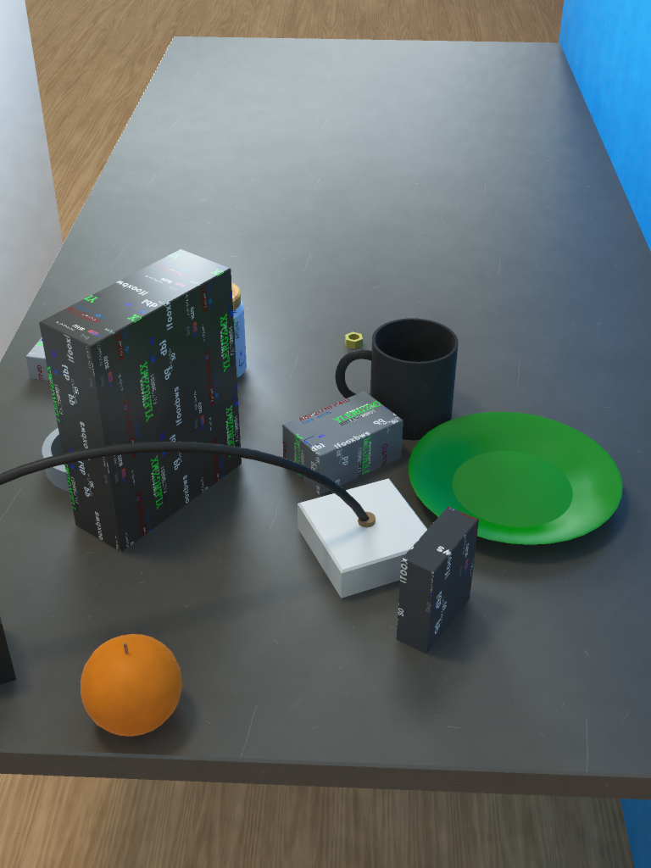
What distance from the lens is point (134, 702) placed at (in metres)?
0.76

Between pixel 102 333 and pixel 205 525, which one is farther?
pixel 205 525

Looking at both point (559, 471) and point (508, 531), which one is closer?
point (508, 531)

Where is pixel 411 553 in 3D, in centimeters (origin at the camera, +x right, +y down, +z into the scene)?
(6.7, 9.2, 82.9)

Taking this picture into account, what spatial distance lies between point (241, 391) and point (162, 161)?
2.178 ft

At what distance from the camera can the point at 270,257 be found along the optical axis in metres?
1.43

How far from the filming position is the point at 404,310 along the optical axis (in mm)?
1312

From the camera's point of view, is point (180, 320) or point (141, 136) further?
point (141, 136)

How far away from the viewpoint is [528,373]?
120.1cm

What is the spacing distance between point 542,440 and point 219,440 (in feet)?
1.07

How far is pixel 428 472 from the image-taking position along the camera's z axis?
1.03 m

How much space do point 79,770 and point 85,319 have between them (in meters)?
0.35

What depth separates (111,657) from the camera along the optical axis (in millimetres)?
775

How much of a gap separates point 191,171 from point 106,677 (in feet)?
3.49

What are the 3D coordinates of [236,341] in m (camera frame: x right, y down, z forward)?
(-0.096, -0.100, 1.154)

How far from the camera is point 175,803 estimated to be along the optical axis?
4.961ft

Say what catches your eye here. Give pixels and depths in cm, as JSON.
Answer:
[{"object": "nut", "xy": [353, 340], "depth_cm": 123.7}, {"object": "box", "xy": [344, 440], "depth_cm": 101.9}]

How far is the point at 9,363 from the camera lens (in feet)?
3.98
